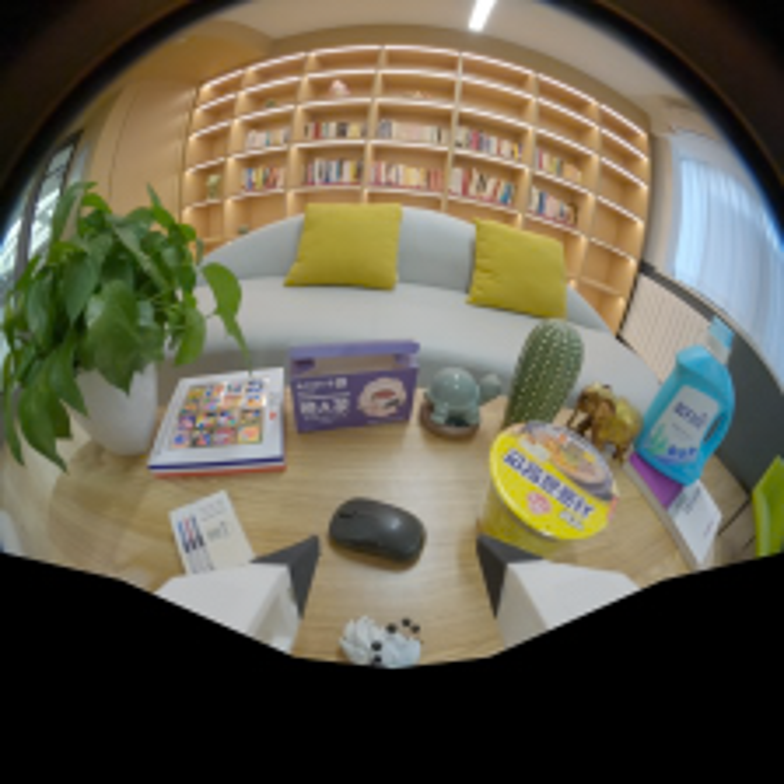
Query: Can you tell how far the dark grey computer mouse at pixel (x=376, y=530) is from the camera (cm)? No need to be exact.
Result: about 26 centimeters
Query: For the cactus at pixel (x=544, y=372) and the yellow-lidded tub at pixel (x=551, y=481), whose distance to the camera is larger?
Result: the cactus
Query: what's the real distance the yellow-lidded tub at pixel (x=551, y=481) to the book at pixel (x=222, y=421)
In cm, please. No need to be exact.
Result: about 39 centimeters
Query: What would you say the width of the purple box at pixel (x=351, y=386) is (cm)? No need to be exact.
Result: about 15 centimeters
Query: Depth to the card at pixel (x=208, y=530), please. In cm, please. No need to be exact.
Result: about 24 centimeters
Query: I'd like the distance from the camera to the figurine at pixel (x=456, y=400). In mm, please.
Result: about 386 millimeters
